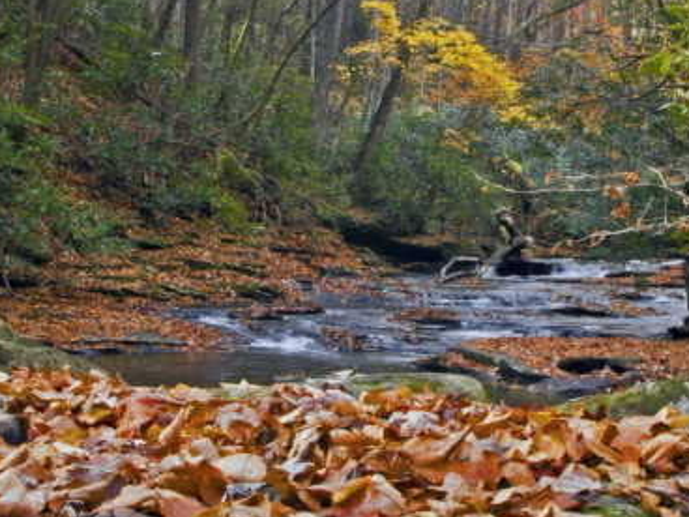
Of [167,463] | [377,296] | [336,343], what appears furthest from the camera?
[377,296]

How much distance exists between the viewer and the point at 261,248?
19.8m

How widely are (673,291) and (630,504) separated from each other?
1768 cm

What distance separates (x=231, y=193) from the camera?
63.4ft

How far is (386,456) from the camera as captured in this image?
2.56 m

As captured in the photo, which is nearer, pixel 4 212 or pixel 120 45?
pixel 4 212

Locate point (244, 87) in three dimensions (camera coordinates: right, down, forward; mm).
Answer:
(-2092, -3589, 20530)

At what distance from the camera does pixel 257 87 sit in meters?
21.9

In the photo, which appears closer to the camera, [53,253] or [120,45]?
[53,253]

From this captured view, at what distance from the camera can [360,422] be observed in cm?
320

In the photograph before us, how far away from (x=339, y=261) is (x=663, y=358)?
1046 centimetres

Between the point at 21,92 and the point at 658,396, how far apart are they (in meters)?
12.6

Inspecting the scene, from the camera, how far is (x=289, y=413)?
3366mm

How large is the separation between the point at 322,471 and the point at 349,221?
21.9m

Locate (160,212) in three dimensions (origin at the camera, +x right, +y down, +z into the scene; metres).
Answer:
(-3.42, -0.86, 18.40)

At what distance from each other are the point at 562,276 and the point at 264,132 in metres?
7.34

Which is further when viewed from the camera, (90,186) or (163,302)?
(90,186)

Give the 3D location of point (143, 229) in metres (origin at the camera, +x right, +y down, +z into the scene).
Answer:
(-3.65, -0.54, 18.01)

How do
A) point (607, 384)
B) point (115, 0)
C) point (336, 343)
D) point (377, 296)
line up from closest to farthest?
1. point (607, 384)
2. point (336, 343)
3. point (377, 296)
4. point (115, 0)

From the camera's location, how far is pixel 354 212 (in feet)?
81.6

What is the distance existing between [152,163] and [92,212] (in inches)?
195

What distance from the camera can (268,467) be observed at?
8.19 ft

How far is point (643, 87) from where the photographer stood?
12522 millimetres
